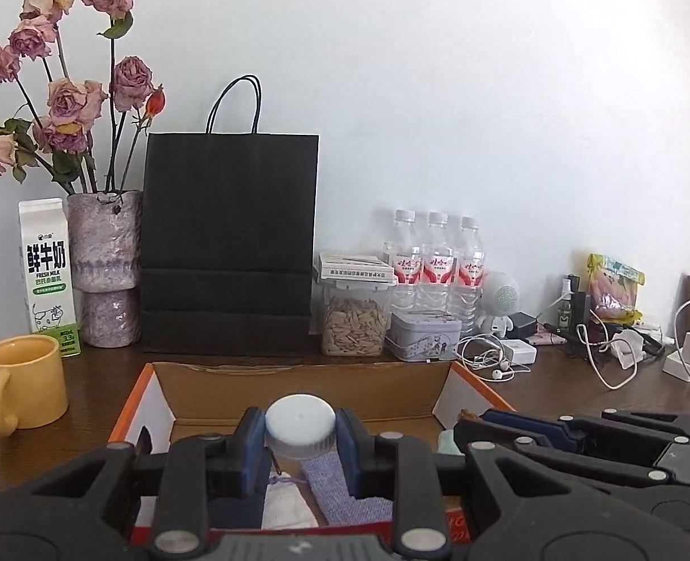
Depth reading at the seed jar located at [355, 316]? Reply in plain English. Maybe 63.1 cm.
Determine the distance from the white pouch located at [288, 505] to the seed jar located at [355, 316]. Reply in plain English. Best guess: 36.7 cm.
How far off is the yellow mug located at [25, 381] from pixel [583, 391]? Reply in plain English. It comes to 73.9 cm.
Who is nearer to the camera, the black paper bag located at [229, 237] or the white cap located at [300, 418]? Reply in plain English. The white cap, by the look of it.
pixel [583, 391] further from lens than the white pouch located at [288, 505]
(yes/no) Yes.
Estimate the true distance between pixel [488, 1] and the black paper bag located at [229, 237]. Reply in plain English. Close to 69.5 cm.
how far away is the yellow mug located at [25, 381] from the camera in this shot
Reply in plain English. About 32.4 cm.
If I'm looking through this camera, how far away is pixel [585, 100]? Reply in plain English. Looks like 76.6 cm.
